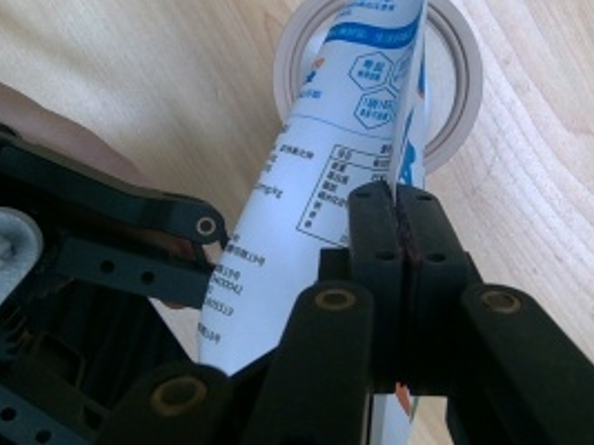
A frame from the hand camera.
Give me the depth of the pouch at (323, 188). In centimetres, please. Roughly is fine. Answer: I'd estimate 13 centimeters.
what is distance of point (432, 176) to the camera
In centimetres, please. Roughly is fine. Answer: 27 centimeters, roughly.
Say which is more distant from the camera: point (72, 30) or point (230, 265). Answer: That would be point (72, 30).
Quick check: how far is the pouch at (323, 188) from point (72, 30) in centimetres? Roughly is fine. Answer: About 21 centimeters apart.
how far point (30, 370) from point (461, 410)
In centimetres, please. Roughly is fine. Answer: About 12 centimeters, straight-line.
which one closer to camera, point (461, 410) or point (30, 370)? Answer: Point (461, 410) is nearer.
Point (230, 265) is how far from point (432, 176) in centimetres? Roughly is fine. Answer: That's roughly 18 centimeters.
